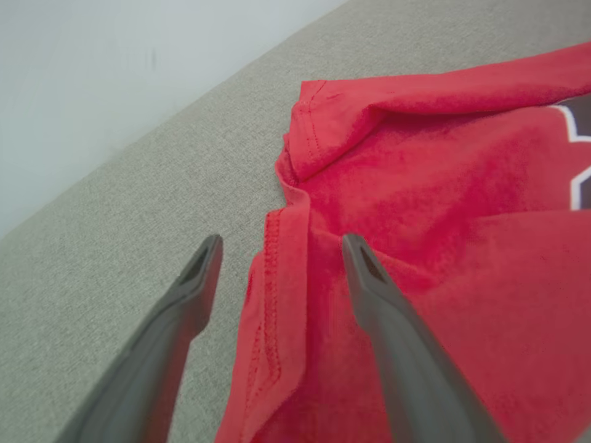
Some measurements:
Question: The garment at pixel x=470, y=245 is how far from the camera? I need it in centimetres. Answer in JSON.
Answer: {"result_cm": 13.3}

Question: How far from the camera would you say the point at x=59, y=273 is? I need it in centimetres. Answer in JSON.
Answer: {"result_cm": 18.9}

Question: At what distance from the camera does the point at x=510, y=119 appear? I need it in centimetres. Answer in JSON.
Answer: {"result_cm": 16.0}

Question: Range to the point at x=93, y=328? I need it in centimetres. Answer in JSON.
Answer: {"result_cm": 15.8}

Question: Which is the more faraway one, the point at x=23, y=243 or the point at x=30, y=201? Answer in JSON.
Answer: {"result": "point at x=30, y=201"}

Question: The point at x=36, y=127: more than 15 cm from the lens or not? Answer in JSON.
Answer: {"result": true}

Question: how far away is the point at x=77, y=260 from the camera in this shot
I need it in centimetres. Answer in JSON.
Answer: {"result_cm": 19.3}

